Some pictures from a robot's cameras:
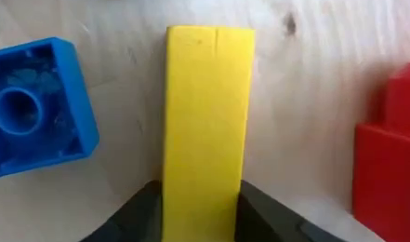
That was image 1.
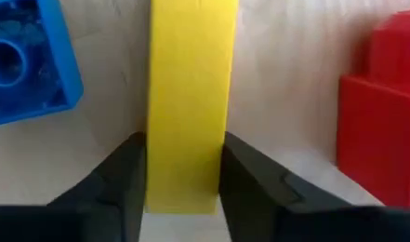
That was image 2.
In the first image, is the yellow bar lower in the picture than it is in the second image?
yes
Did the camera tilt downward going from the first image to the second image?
yes
